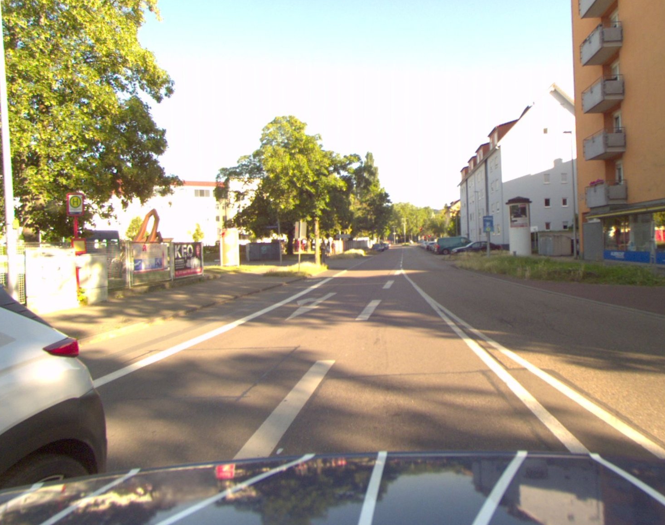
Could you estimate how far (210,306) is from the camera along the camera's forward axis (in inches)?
499

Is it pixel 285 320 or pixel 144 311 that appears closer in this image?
pixel 285 320

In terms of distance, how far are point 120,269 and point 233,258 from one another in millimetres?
14257

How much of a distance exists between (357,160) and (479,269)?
392 inches

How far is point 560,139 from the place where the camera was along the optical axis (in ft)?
143

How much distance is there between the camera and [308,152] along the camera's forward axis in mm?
25629

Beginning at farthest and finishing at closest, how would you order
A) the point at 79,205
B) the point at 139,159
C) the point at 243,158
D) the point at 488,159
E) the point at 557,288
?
the point at 488,159 > the point at 243,158 > the point at 139,159 > the point at 557,288 > the point at 79,205

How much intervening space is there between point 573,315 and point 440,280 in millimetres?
8335

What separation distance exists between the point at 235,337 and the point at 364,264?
25.0m

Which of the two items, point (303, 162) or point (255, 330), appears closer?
point (255, 330)

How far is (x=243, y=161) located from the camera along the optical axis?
1725 inches

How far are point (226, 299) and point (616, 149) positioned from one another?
795 inches

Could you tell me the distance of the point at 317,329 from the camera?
8540 mm

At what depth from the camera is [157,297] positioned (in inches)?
578

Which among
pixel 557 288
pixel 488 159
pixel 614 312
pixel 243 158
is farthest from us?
pixel 488 159

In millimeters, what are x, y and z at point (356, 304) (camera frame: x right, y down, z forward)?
(747, 1182, 11597)

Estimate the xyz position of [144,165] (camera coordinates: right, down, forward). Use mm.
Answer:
(-6618, -3529, 15720)

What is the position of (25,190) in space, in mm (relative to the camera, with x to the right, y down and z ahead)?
(-8118, -1955, 12178)

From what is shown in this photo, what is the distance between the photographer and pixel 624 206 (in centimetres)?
1961

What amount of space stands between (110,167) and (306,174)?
10.7 m

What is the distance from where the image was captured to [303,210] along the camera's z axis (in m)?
26.5

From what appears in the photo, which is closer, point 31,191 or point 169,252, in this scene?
point 31,191

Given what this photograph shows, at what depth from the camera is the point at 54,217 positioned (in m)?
14.6
